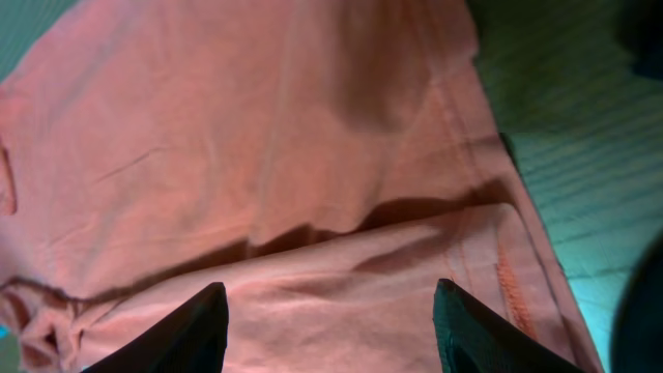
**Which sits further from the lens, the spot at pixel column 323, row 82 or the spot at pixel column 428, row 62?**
the spot at pixel column 323, row 82

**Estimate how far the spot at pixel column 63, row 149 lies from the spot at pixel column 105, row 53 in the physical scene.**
117 millimetres

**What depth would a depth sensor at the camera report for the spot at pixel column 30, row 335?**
420 millimetres

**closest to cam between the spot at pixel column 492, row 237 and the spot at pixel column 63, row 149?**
the spot at pixel column 492, row 237

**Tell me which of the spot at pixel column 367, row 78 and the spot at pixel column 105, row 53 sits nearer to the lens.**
the spot at pixel column 367, row 78

